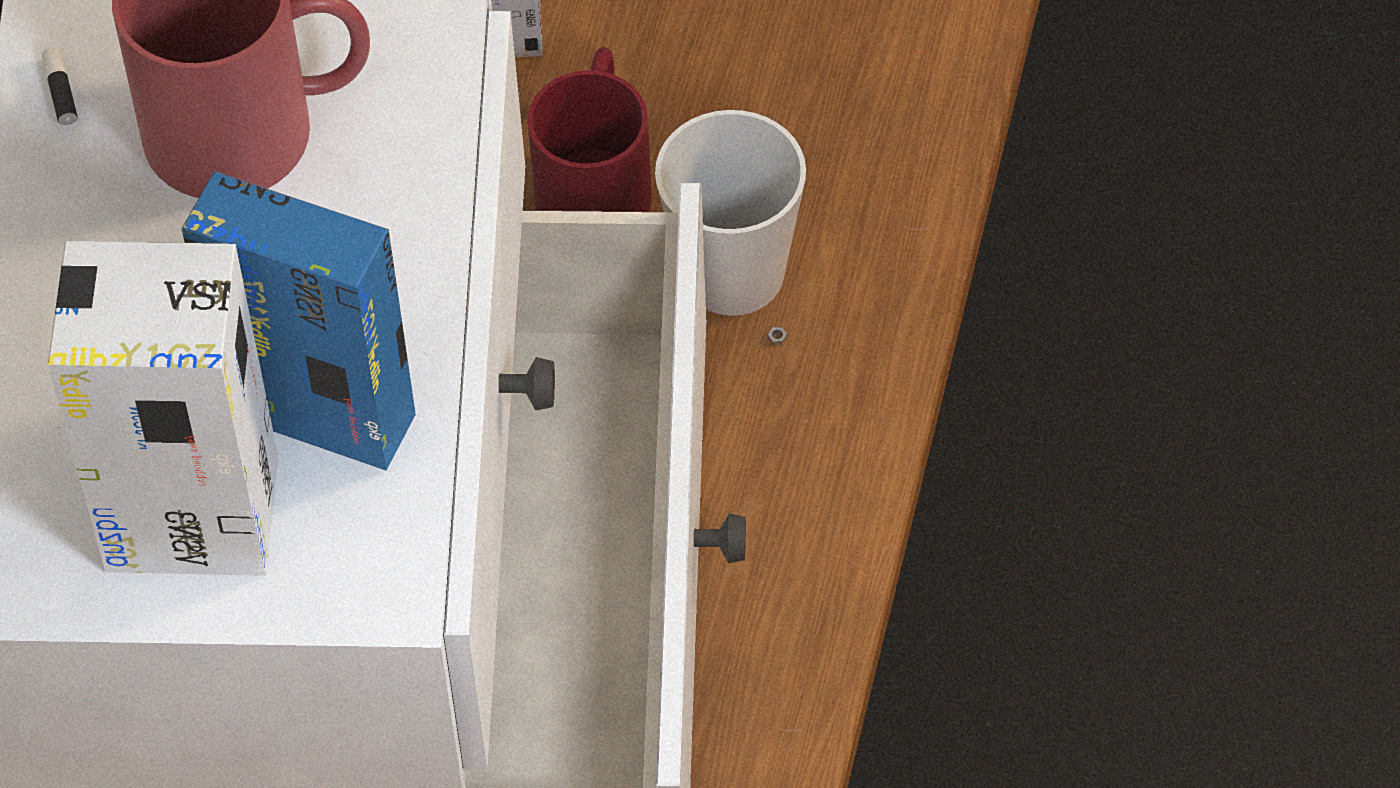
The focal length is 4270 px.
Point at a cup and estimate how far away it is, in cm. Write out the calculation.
Pixel: (737, 201)
Edges: (703, 114), (779, 288)
Size in pixels = √((779 − 703)² + (288 − 114)²) = 190 px
Actual size ≈ 11.4 cm
Distance = focal length × actual size / size in pixels = 4270 × 11.4 / 190 = 256.2 cm
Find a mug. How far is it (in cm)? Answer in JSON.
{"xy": [231, 95], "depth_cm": 209.4}
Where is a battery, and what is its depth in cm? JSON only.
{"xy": [59, 86], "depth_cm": 219.3}
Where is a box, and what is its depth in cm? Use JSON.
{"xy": [165, 406], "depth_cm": 192.0}
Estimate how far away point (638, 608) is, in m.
2.39
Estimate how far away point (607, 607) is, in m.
2.39
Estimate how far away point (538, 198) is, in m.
2.52
